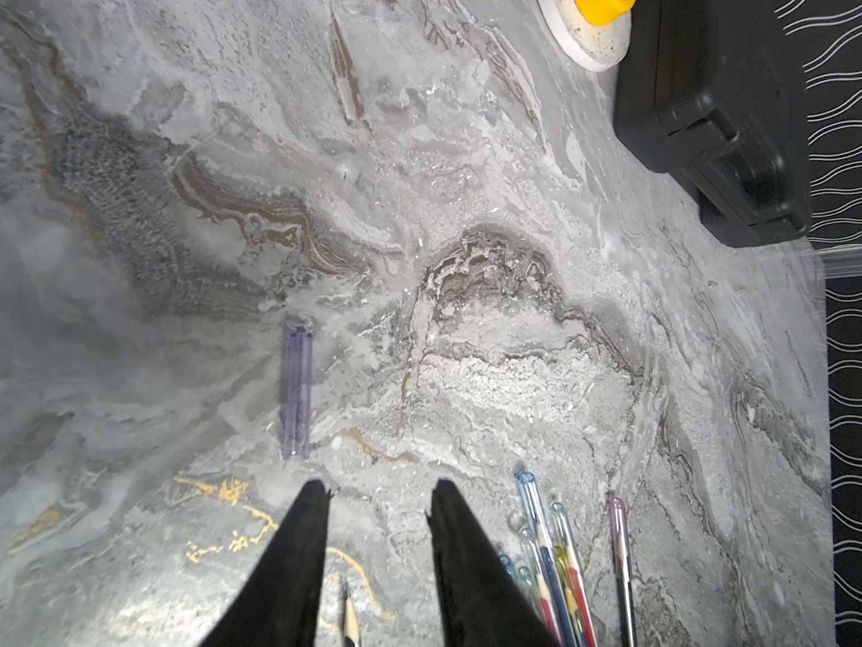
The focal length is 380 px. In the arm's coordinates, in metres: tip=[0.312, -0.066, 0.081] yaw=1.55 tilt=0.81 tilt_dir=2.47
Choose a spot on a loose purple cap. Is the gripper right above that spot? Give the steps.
Loose purple cap: pixel (298, 393)
Where the gripper would land: (292, 448)
Offset right in the picture ≈ 0.002 m
Offset up in the picture ≈ 0.021 m
Picture right, in the arm's axes = (cos(yaw), sin(yaw)) = (cos(1.55), sin(1.55)) = (0.021, 1.000)
Picture up, in the arm's axes = (-sin(yaw), cos(yaw)) = (-1.000, 0.021)
Move = offset right · picture right + offset up · picture up = 0.002 · (0.021, 1.000) + 0.021 · (-1.000, 0.021) = (-0.021, 0.002) m
Target = tip + move = (0.312, -0.066) + (-0.021, 0.002) = (0.291, -0.064) m
Length of the move = √((-0.021)² + 0.002²) = 0.021 m
Lined up (within 0.02 m)? 0.021 ≥ 0.02, so no
